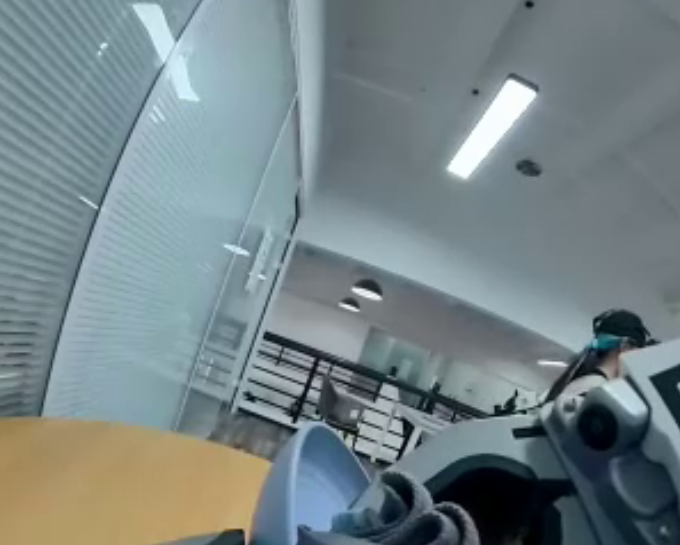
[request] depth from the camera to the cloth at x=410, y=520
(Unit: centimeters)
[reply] 10.1cm.
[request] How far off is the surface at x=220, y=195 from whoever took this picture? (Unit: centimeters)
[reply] 137.8cm.
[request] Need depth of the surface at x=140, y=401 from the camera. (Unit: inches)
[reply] 42.9in.
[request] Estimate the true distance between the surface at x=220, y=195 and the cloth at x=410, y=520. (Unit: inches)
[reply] 56.3in.
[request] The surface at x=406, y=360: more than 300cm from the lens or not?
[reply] Yes.
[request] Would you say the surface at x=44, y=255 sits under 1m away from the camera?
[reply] Yes.
